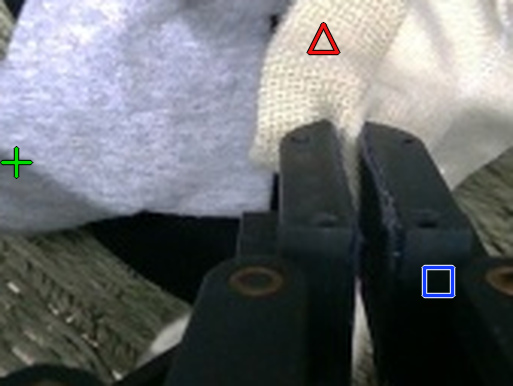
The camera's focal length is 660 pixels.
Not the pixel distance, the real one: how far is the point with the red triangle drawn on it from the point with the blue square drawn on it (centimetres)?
3.9 cm
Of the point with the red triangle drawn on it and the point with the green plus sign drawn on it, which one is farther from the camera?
the point with the green plus sign drawn on it
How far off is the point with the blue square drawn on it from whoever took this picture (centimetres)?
7.6 cm
